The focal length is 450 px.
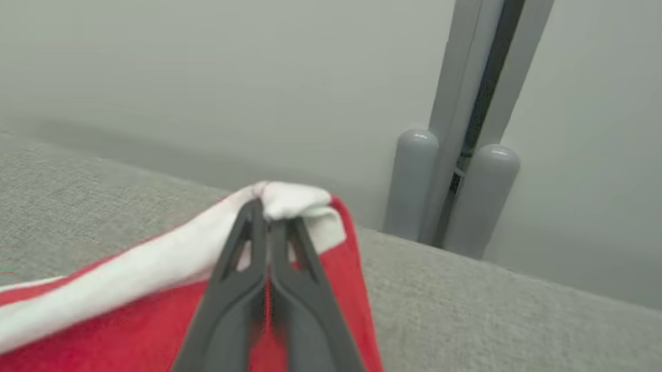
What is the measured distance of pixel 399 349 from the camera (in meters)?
0.152

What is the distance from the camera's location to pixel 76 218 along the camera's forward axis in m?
0.183

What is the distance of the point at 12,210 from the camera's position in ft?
0.629

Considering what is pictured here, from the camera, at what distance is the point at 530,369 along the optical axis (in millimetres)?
147
